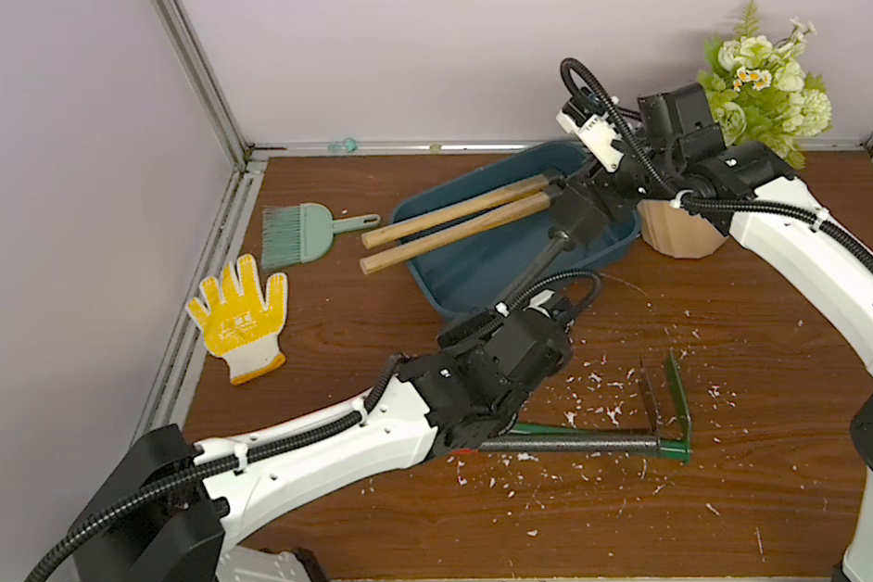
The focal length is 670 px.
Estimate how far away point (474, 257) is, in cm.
112.6
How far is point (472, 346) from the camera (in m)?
0.637
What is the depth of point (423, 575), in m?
0.793
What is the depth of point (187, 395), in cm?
95.8
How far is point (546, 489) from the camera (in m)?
0.849
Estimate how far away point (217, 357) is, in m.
0.975
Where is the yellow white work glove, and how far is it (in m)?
(243, 327), 1.004 m
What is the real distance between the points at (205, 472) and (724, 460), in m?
0.658
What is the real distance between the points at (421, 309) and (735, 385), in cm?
45.4
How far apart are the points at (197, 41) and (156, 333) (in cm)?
46.9
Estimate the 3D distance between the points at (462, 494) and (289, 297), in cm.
40.6
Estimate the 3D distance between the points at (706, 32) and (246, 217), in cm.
82.3
